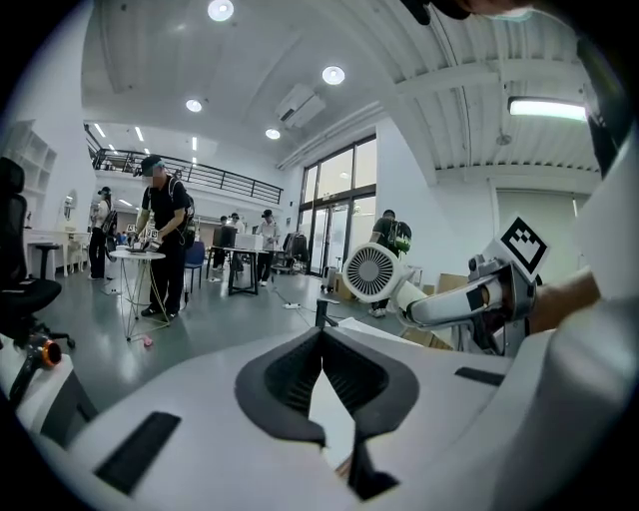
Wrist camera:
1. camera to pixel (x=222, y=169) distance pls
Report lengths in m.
4.66 meters.
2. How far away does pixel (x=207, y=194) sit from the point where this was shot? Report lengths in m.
4.32 meters.
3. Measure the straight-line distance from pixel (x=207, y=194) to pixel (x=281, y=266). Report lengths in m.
3.70 meters.
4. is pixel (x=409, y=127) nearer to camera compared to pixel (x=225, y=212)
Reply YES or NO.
YES.
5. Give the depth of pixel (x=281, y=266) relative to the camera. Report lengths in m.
5.06 meters.
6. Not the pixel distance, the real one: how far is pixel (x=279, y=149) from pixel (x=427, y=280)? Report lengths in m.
7.15 meters.
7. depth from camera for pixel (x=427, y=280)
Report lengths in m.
2.29 meters.
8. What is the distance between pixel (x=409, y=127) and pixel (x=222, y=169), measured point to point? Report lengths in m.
6.08 meters.
